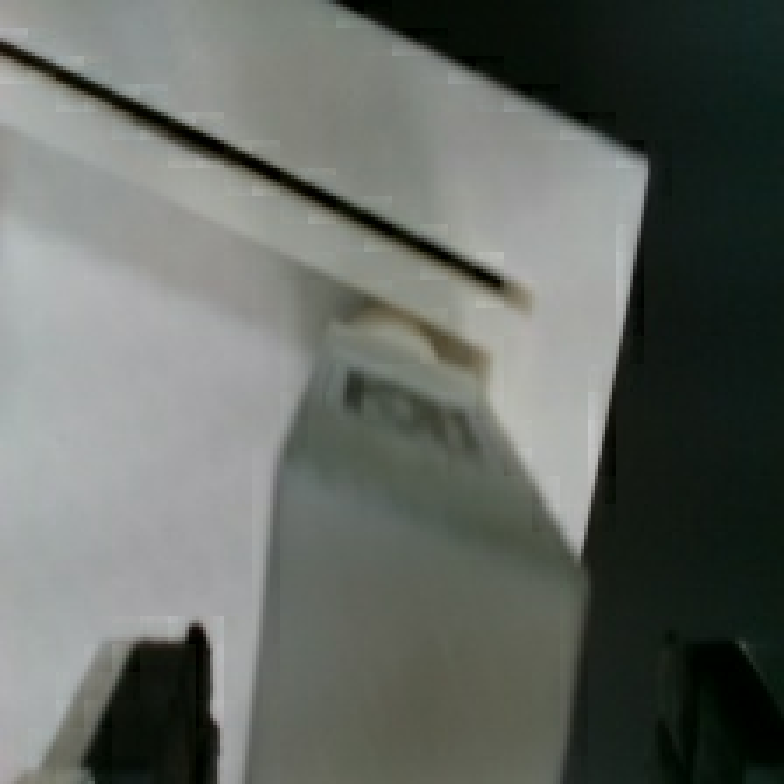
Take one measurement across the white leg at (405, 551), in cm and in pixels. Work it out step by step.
Physical size ≈ 3.5 cm
Edge pixels: (270, 538), (583, 569)
Apparent size = √((583 − 270)² + (569 − 538)²) = 315 px
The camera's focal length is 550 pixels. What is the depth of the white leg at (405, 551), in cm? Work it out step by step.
Distance from the camera = focal length × physical size / apparent size = 550 × 3.5 / 315 = 6.1 cm
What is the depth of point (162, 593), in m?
0.148
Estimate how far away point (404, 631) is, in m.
0.061
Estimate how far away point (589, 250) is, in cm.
11.9
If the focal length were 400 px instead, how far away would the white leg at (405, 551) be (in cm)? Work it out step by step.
Distance from the camera = focal length × physical size / apparent size = 400 × 3.5 / 315 = 4.4 cm
